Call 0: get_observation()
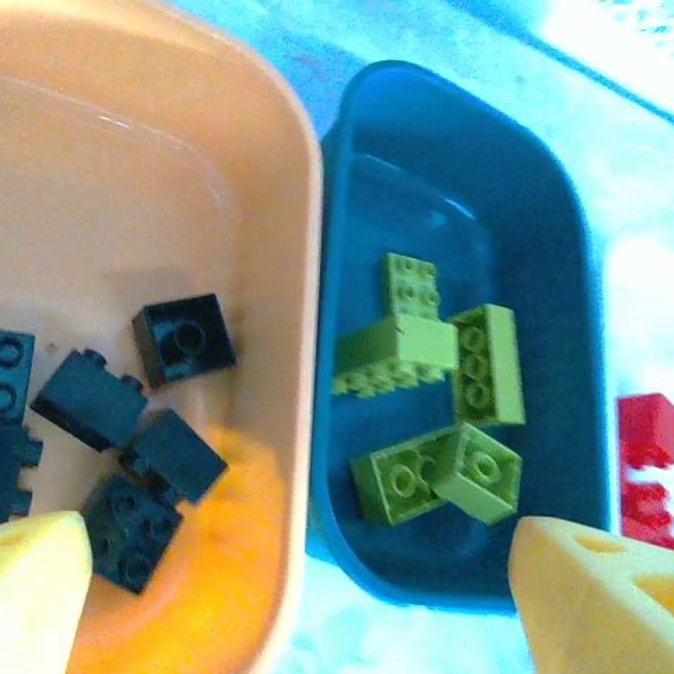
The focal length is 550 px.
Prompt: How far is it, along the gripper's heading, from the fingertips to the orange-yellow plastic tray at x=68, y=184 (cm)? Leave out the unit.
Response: 16.8

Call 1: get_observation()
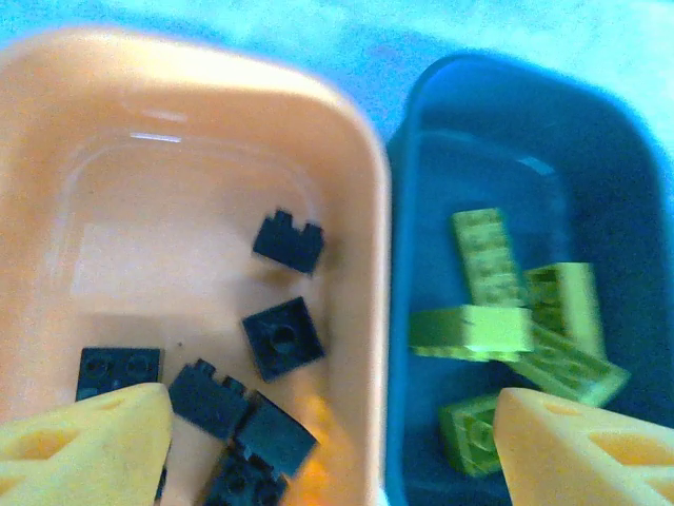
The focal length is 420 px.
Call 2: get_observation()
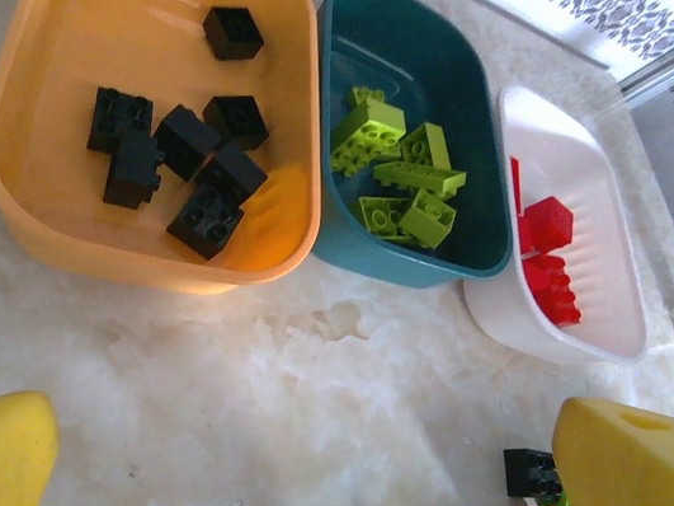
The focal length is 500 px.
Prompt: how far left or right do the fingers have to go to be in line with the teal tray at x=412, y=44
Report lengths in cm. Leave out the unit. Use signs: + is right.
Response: 9.5

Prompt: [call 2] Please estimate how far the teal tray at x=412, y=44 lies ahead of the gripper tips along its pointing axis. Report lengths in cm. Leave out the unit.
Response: 40.7

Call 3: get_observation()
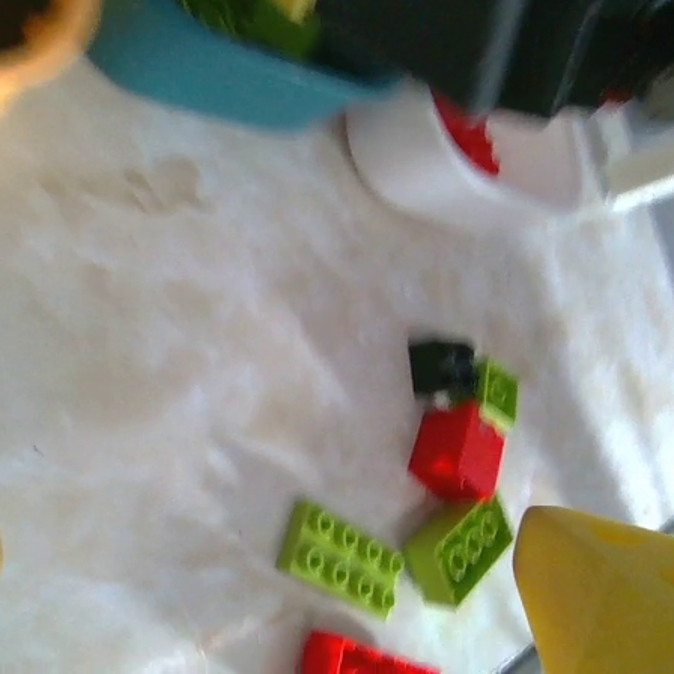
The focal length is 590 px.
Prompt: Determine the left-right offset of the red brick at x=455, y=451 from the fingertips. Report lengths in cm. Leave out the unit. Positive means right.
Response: 10.1

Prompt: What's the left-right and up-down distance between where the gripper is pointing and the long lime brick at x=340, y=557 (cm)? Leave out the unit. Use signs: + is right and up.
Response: 3.8, -13.8

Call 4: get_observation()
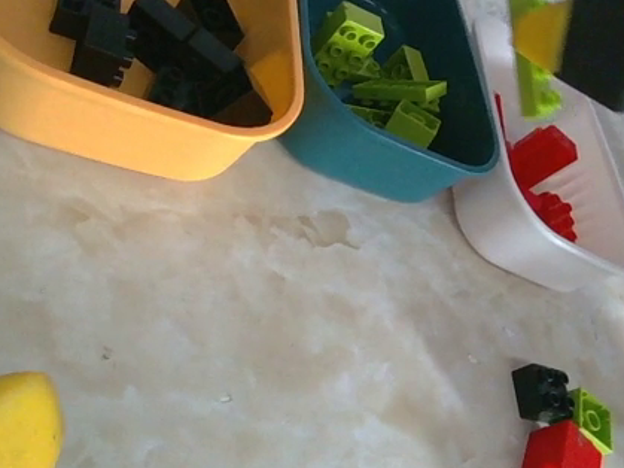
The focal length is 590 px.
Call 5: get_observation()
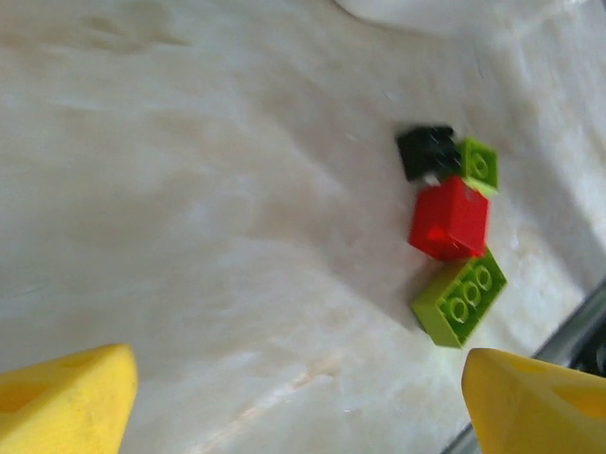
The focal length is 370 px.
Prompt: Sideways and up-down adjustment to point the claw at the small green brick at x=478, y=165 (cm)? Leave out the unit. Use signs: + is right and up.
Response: 12.2, 0.0

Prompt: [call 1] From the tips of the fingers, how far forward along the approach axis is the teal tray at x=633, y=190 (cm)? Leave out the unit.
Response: 17.0

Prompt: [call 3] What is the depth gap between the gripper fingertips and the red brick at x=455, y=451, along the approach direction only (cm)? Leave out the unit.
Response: 17.1

